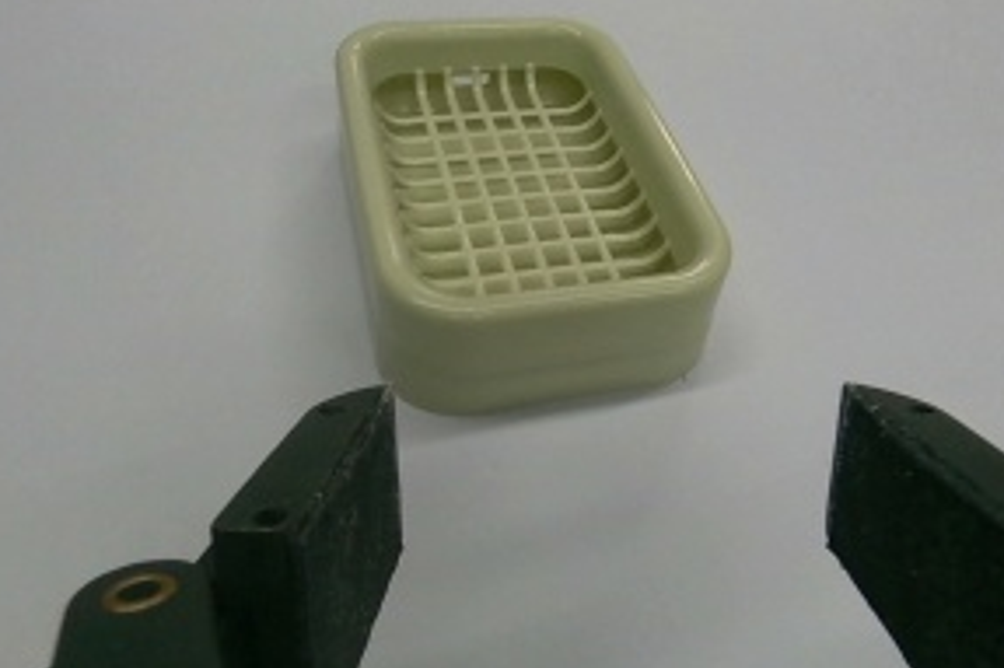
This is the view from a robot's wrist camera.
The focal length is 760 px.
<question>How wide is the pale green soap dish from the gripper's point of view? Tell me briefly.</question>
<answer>Around 8.5 cm across.</answer>
